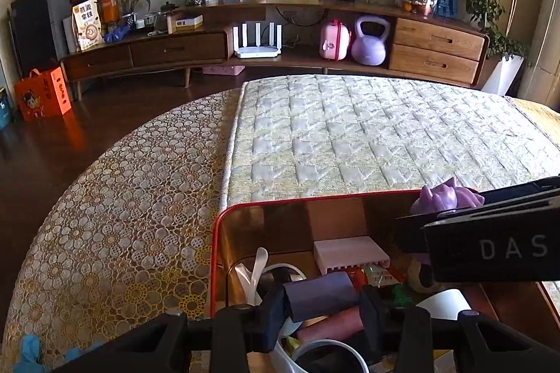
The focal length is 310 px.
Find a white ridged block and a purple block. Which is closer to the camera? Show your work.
White ridged block: pixel (351, 254), depth ~ 19.8 cm
Purple block: pixel (319, 294), depth ~ 14.1 cm
Compare the depths: 14.1 < 19.8
Closer: purple block
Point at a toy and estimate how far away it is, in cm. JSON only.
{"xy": [446, 198], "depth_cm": 14.6}
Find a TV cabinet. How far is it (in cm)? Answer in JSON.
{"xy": [284, 44], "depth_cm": 159.6}
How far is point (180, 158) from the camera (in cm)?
31.4
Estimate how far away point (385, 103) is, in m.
0.424
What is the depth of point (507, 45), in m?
1.299
